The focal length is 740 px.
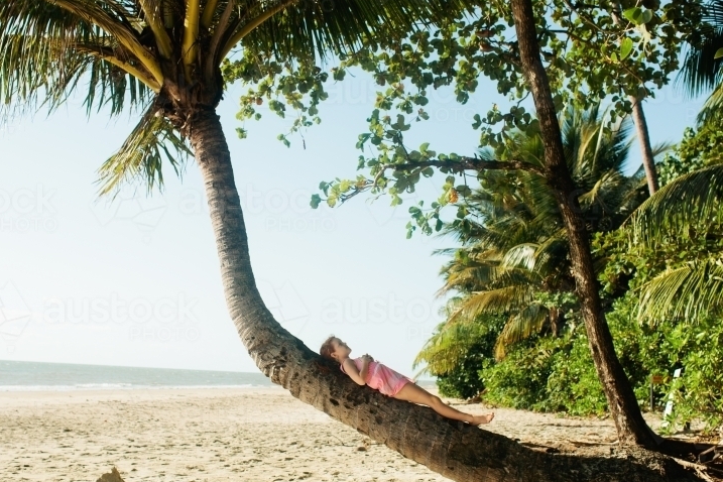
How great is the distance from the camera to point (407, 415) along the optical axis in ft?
14.9

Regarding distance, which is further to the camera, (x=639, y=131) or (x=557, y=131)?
(x=639, y=131)

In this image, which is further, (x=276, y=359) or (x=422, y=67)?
(x=422, y=67)

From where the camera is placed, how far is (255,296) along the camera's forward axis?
16.2 ft

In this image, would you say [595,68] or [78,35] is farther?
[595,68]

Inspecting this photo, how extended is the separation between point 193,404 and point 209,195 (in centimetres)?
1919

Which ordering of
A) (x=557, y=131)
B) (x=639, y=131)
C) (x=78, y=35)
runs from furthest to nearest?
1. (x=639, y=131)
2. (x=557, y=131)
3. (x=78, y=35)

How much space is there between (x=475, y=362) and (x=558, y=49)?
615 inches

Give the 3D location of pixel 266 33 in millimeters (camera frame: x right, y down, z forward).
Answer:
(-805, -1755, 6243)

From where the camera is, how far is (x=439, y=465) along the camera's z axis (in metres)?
4.52

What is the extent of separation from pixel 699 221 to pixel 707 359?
1803mm

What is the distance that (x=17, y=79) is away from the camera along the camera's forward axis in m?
5.56

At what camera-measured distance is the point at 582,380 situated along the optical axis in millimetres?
15145

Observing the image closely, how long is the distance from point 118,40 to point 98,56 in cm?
60

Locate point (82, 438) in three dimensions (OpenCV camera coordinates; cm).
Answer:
(-447, 315, 1159)

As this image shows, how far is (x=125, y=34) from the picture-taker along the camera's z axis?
5.38 metres

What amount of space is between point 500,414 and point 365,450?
7856mm

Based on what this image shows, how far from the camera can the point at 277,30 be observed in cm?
620

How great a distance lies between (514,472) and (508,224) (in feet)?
54.5

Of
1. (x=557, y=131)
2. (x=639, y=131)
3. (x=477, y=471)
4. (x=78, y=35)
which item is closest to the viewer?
(x=477, y=471)

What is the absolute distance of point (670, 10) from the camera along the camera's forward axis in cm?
750

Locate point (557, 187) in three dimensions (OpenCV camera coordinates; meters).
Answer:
(1.81, -0.50, 6.90)

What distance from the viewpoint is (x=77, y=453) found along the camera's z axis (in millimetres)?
9511
